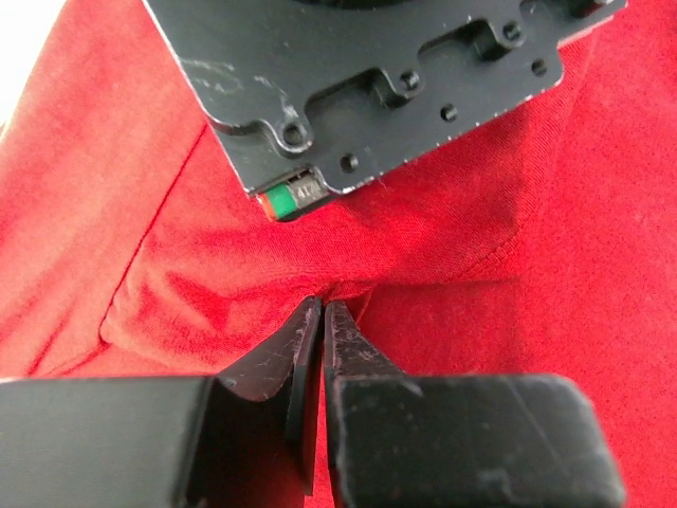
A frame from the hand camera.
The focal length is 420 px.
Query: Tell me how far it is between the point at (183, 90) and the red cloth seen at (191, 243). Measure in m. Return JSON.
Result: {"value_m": 0.067}
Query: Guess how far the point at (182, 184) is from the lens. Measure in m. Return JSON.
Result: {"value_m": 0.173}
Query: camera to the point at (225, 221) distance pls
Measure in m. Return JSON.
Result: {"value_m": 0.164}
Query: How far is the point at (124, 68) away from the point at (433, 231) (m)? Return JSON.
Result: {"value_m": 0.152}
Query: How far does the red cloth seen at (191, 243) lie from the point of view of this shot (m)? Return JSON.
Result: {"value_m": 0.162}
